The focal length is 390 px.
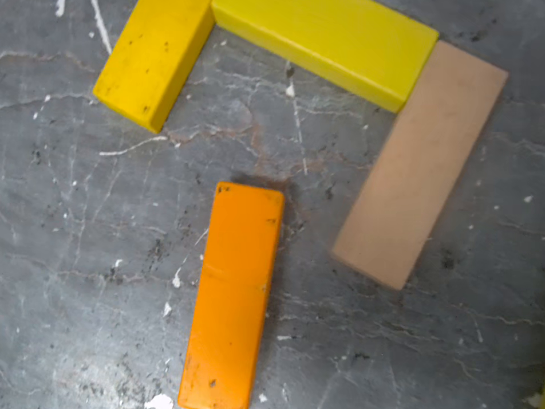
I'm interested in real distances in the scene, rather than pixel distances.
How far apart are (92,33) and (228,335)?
0.145 m

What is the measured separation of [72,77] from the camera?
0.600 ft

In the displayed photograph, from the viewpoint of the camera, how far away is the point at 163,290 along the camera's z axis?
0.166 metres

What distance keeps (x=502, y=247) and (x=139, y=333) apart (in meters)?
0.158

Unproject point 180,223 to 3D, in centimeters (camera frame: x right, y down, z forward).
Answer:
(-4.2, 0.9, 17.0)

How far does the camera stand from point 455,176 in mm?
153

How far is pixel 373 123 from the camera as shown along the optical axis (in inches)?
6.79

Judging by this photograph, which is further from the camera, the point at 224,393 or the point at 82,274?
the point at 82,274

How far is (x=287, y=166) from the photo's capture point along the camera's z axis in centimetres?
17.1

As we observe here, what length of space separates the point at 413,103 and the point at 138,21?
11.8 centimetres

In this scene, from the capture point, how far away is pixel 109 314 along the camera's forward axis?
16.6cm

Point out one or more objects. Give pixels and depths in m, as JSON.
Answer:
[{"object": "yellow bar", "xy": [167, 15], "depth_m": 0.168}, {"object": "lemon-yellow bar", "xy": [326, 25], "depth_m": 0.165}, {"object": "tan bar", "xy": [418, 164], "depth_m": 0.154}, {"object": "orange bar", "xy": [229, 301], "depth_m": 0.150}]

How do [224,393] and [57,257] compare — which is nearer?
[224,393]

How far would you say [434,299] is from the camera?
160 millimetres

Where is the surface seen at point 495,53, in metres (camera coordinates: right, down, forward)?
(0.093, -0.058, 0.174)

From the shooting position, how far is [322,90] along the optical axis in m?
0.176

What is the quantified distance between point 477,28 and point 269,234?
0.121 m
